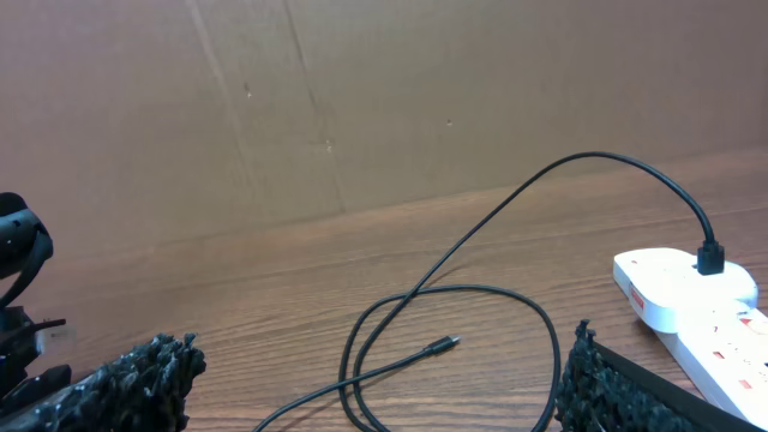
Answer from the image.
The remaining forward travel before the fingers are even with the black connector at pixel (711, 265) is 15.3 cm.
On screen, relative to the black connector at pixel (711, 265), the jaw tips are lower.
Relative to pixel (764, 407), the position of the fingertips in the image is higher.
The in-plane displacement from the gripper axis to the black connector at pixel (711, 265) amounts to 22.2 cm to the right and 6.9 cm down.
